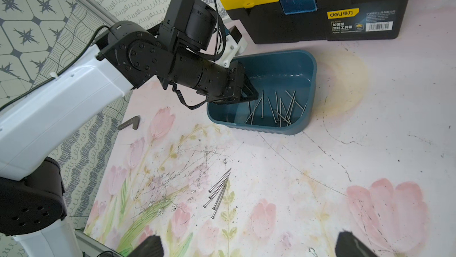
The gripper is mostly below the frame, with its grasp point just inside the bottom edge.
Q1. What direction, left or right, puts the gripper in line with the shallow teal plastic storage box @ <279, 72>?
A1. For alignment with the shallow teal plastic storage box @ <279, 72>, the direction of travel is right.

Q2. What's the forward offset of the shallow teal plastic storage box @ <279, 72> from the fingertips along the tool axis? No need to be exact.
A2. The fingertips would come level with the shallow teal plastic storage box @ <279, 72> after a forward move of 41 centimetres.

